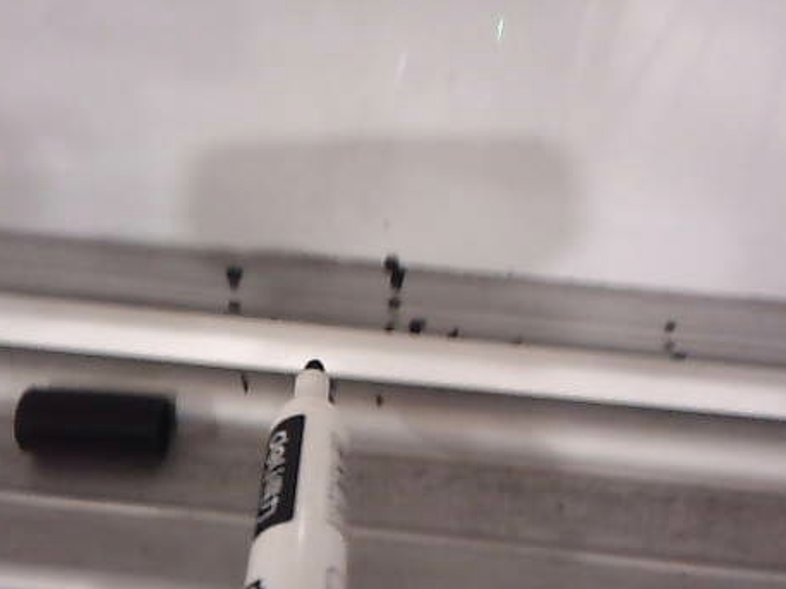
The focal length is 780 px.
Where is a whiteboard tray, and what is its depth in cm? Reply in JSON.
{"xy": [615, 500], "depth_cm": 17.4}
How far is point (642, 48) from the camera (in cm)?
13.8
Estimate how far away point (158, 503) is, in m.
0.167
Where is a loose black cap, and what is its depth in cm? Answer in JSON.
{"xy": [95, 421], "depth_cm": 17.6}
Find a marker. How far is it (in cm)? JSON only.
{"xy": [289, 534], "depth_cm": 11.5}
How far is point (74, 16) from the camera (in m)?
0.144
